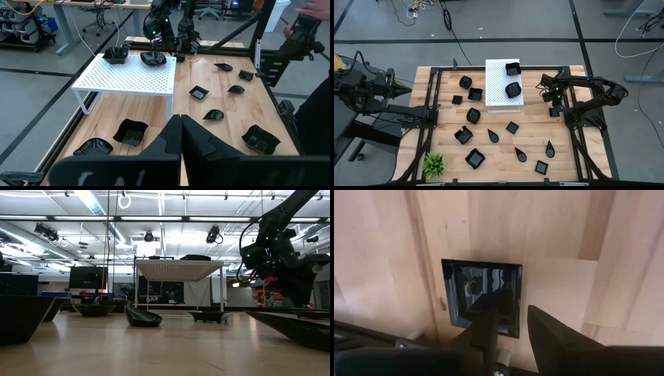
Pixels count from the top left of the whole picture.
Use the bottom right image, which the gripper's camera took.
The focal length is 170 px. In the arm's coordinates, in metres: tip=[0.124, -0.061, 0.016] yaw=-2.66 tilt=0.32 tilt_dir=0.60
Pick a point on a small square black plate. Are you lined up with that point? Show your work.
Small square black plate: pixel (481, 295)
Going straight down, the gripper lands at: (516, 305)
Offset right in the image ≈ -0.027 m
Offset up in the image ≈ 0.004 m
Image right, in the arm's axes = (cos(yaw), sin(yaw)) = (cos(-2.66), sin(-2.66)) = (-0.886, -0.463)
Image up, in the arm's axes = (-sin(yaw), cos(yaw)) = (0.463, -0.886)
Move = offset right × image right + offset up × image up = -0.027 × (-0.886, -0.463) + 0.004 × (0.463, -0.886) = (0.026, 0.009) m
New position = tip + move = (0.124, -0.061) + (0.026, 0.009) = (0.150, -0.052) m
Distance to move = √(0.026² + 0.009²) = 0.028 m
Lined up (within 0.02 m)? 0.028 ≥ 0.02, so no
